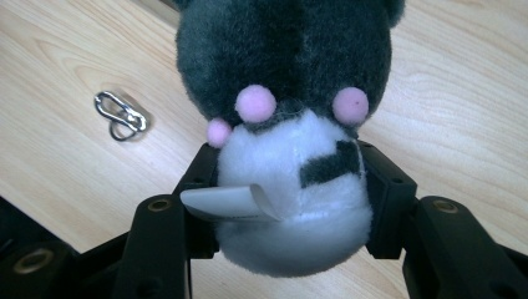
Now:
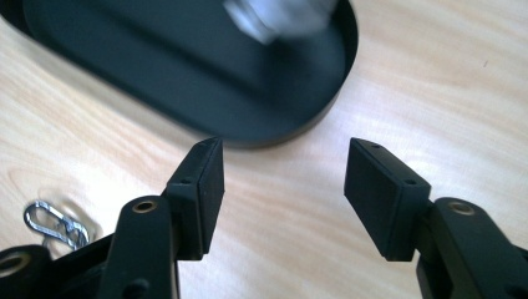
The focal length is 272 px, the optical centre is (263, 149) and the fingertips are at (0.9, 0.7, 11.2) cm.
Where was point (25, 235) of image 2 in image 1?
[94, 120]
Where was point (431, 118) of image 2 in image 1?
[442, 35]
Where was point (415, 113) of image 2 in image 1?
[429, 30]
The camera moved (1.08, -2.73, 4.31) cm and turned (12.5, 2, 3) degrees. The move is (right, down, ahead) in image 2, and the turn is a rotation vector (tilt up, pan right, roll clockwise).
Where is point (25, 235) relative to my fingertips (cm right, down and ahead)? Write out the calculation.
Same point in image 1: (94, 120)
Lens distortion: small
With the camera's turn undone = (94, 120) rotated by (-12.5, -2, -3) degrees = (80, 189)
Parallax in x = 80 - 25 = 55 px
Pixels from centre = 80 - 263 = -183 px
Depth = (focal length * move right - pixels from centre * move ahead) / parallax = (272 * 1.08 - (-183) * 4.31) / 55 = (293.76 - (-788.73)) / 55 = 1082.49 / 55 = 19.7 cm
Right of the camera ≈ -17.4 cm
Down from the camera ≈ 6.3 cm
Offset = (right, down, depth) - fingertips = (-17.4, 6.3, 19.7) - (0.9, 0.7, 11.2) = (-18.3, 5.6, 8.5) cm
Would closing now pinch that exact spot? no
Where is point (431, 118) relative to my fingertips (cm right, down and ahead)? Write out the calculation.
Same point in image 1: (442, 35)
Lens distortion: small
With the camera's turn undone = (442, 35) rotated by (-12.5, -2, -3) degrees = (414, 93)
Parallax in y = 93 - 118 = -25 px
Pixels from centre = 93 - 149 = -56 px
Depth = (focal length * move down - pixels from centre * move ahead) / parallax = (272 * (-2.73) - (-56) * 4.31) / (-25) = (-742.56 - (-241.36)) / (-25) = -501.2 / (-25) = 20.0 cm
Right of the camera = (x - centre x) * depth / focal length = (431 - 263) * 20.0 / 272 = 12.4 cm
Down from the camera = (y - centre y) * depth / focal length = (118 - 149) * 20.0 / 272 = -2.3 cm
Offset = (right, down, depth) - fingertips = (12.4, -2.3, 20.0) - (0.9, 0.7, 11.2) = (11.5, -3.0, 8.8) cm
Would closing now pinch that exact spot? no
